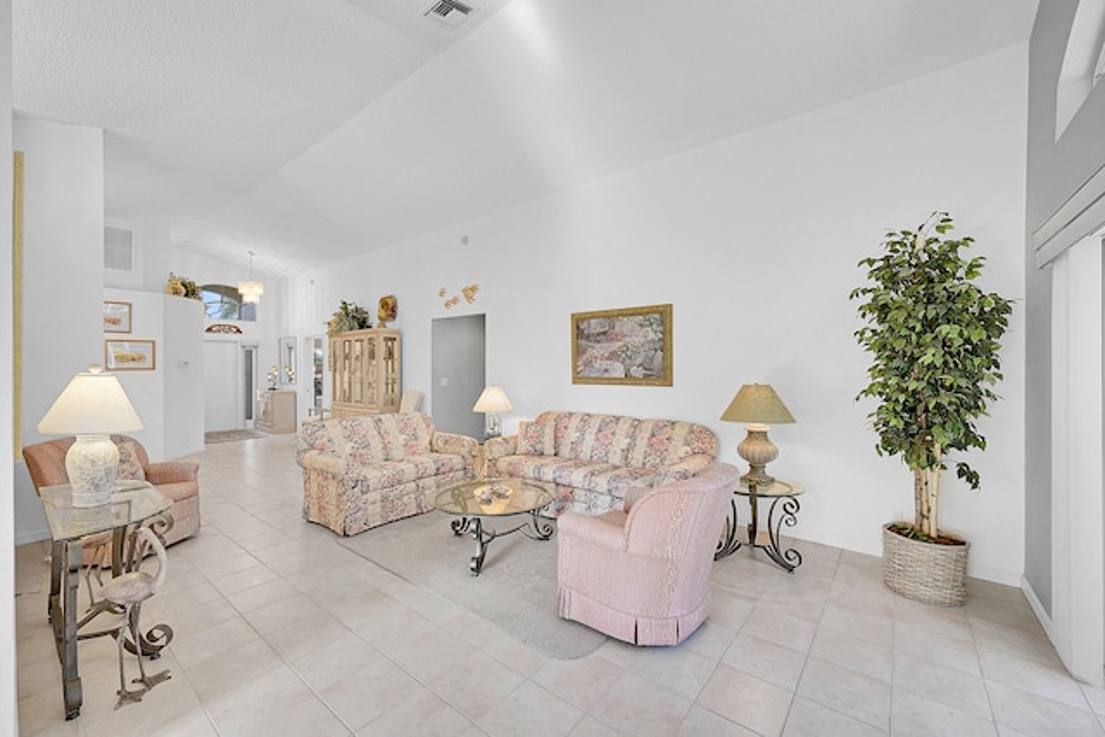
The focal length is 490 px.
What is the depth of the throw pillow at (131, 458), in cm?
371.9
